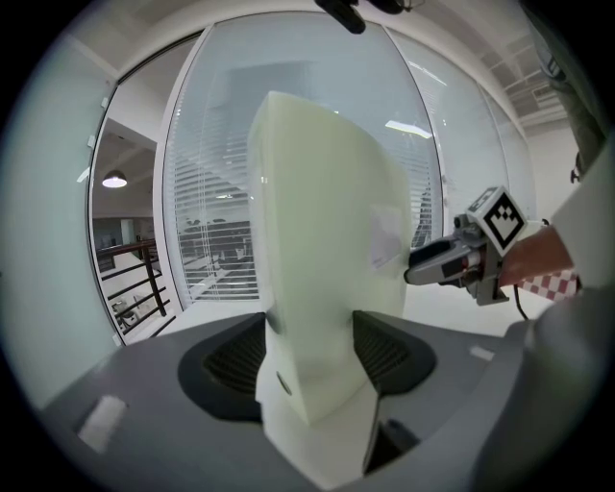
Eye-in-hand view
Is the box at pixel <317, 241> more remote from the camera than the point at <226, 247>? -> no
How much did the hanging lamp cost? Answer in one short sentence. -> I can't tell its price from the photo.
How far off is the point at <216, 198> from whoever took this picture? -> 0.422 m
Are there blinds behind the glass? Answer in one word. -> Yes
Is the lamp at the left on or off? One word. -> On
